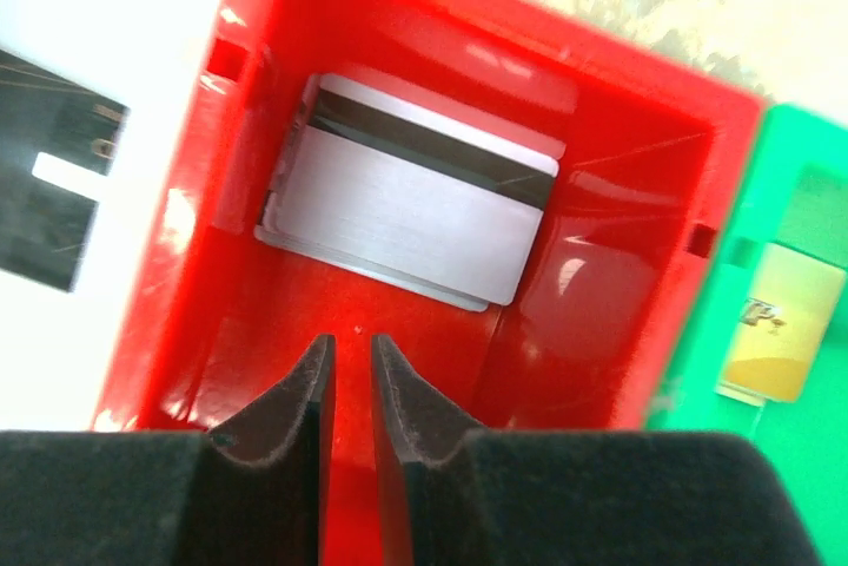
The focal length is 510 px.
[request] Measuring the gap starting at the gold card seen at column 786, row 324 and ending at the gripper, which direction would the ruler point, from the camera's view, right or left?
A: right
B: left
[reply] B
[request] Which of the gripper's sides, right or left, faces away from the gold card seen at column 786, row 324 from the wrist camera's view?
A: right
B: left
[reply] B
